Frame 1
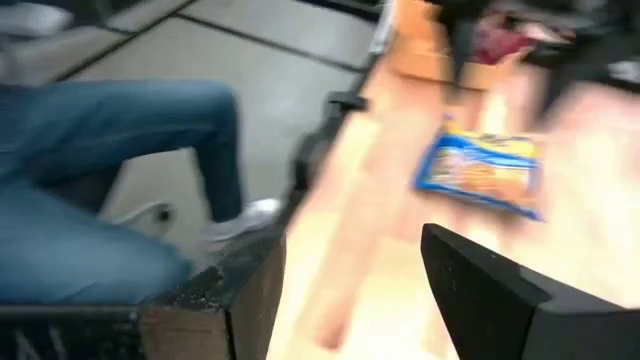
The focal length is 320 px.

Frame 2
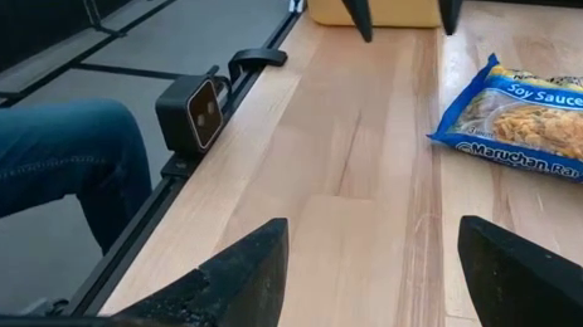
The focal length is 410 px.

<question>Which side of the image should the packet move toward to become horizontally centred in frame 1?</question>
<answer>left</answer>
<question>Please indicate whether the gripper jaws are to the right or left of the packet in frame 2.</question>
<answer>left</answer>
